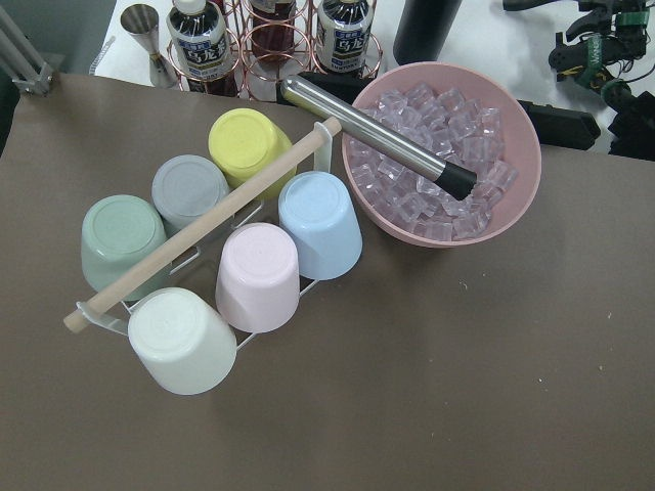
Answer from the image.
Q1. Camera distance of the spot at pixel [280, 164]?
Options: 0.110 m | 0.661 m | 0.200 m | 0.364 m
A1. 0.364 m

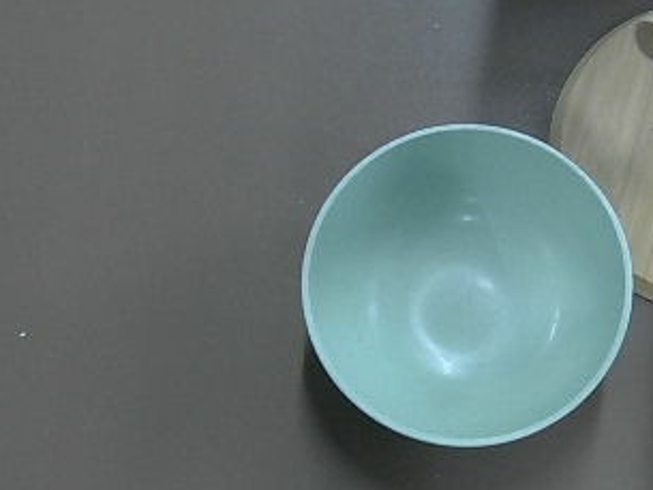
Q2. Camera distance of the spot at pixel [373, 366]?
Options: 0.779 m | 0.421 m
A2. 0.421 m

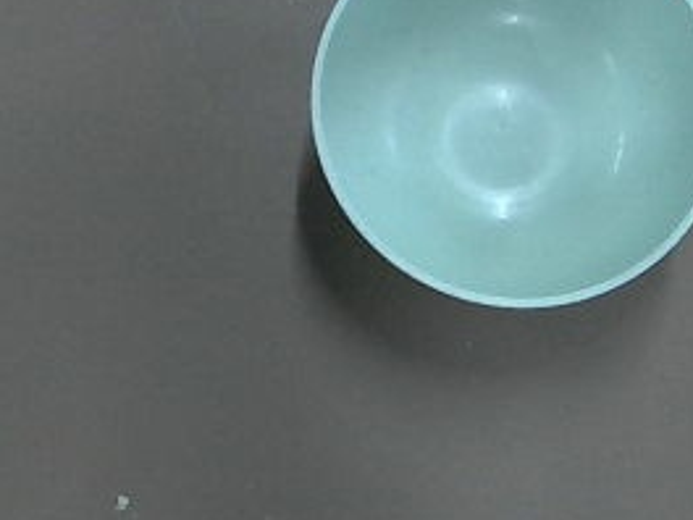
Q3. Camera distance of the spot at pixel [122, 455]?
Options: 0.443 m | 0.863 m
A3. 0.443 m

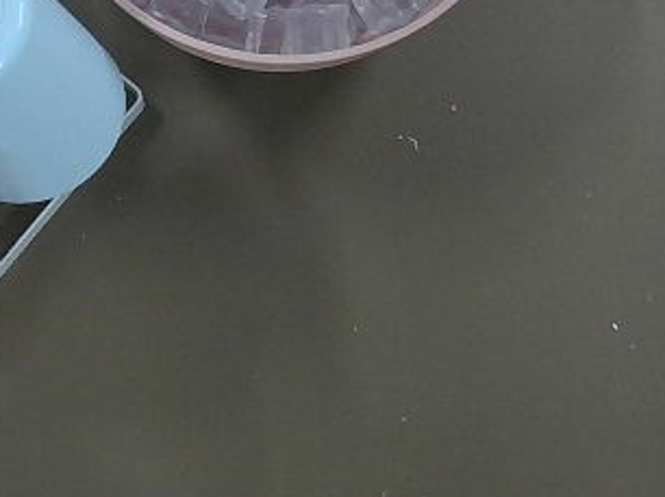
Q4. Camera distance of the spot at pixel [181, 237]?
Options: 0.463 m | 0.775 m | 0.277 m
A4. 0.463 m

